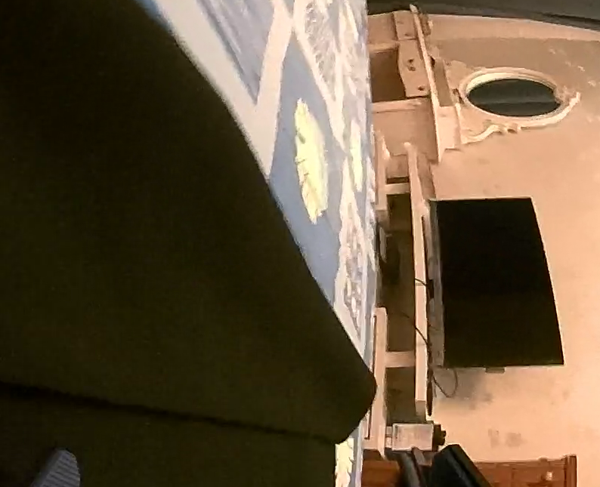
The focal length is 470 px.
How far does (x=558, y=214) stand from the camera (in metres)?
2.205

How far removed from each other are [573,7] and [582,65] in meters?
0.443

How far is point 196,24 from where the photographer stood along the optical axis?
0.929 ft

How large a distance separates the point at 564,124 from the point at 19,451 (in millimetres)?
3111

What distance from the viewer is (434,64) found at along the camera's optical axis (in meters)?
2.817

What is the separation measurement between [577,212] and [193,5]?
2.460 m

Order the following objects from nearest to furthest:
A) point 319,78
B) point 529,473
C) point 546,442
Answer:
point 319,78 < point 529,473 < point 546,442

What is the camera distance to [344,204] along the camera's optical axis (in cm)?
66.9

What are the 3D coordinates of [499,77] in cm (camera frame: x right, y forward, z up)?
(139.2, 287.7, 120.0)

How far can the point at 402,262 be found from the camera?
1969 mm

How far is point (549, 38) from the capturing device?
117.50 inches

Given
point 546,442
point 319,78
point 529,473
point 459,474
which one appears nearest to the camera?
point 459,474

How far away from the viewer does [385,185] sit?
2118 millimetres

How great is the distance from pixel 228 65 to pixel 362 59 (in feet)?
3.084

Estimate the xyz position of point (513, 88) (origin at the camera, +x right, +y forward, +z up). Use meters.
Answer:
(1.447, 2.792, 1.096)

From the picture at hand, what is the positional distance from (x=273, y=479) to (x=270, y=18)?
0.422 metres

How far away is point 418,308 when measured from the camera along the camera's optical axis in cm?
174.3

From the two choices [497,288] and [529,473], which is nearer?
[529,473]

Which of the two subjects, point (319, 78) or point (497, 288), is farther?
point (497, 288)

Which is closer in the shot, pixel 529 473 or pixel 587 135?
pixel 529 473

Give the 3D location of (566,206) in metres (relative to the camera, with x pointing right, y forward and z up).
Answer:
(1.443, 2.217, 0.258)

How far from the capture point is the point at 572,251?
206.8 centimetres

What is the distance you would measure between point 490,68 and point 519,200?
1.353 meters
